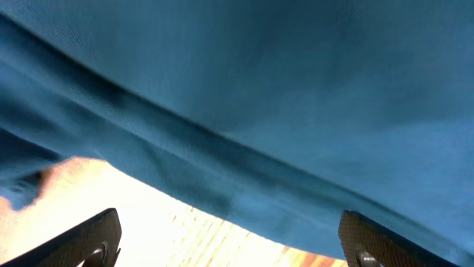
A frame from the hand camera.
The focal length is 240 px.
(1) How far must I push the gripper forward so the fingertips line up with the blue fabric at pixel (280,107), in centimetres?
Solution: 6.2
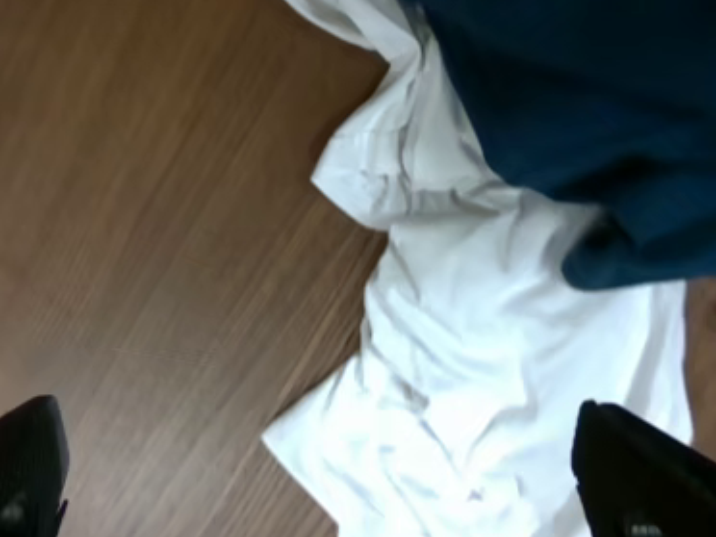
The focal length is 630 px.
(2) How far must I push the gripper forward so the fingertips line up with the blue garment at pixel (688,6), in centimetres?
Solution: 18.6
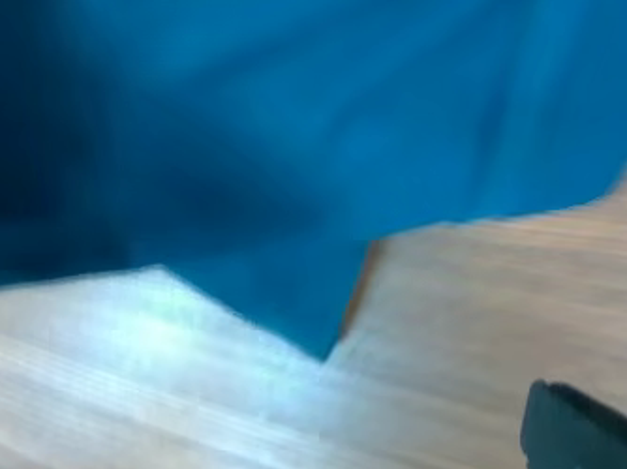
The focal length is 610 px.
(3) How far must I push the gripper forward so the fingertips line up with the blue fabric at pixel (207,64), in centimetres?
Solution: 20.7
